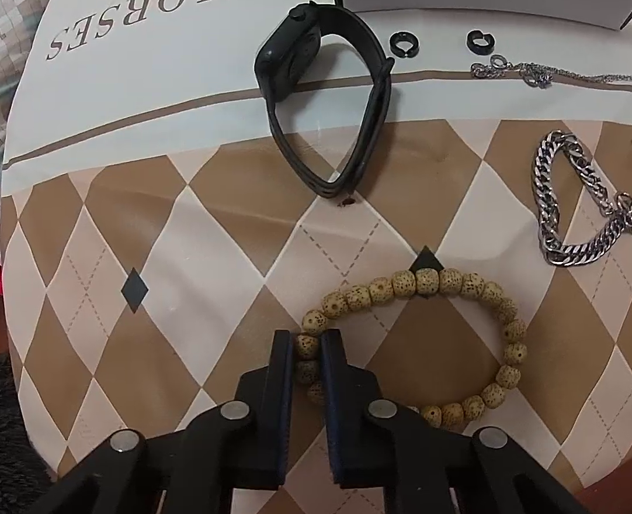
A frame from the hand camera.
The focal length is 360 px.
### From the camera, how far is pixel (606, 214)?
Options: 2.5 inches | 16.2 inches | 8.7 inches | 4.7 inches
4.7 inches

### Can you tell how far pixel (121, 177) is from the camera?
Options: 5.7 inches | 2.8 inches
5.7 inches

### Estimate depth: pixel (561, 32).
Options: 3.3 inches | 5.0 inches
5.0 inches

### What is the Euclidean distance between pixel (400, 362) and pixel (606, 214)?
Options: 2.9 inches | 4.4 inches
4.4 inches

### Looking at this photo, what's the depth of pixel (55, 237)?
Options: 5.8 inches | 12.5 inches | 2.7 inches
5.8 inches

